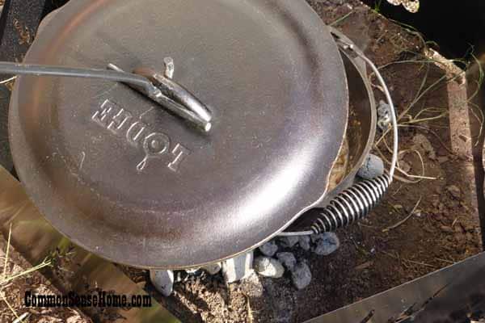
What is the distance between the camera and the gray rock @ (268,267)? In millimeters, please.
about 911mm
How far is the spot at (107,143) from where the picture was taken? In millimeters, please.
about 662mm
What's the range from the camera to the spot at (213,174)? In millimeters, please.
about 652mm
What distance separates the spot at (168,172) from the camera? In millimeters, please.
about 654mm
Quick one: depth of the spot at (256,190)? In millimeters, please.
about 656mm
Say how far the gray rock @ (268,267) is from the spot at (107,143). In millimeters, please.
about 328mm
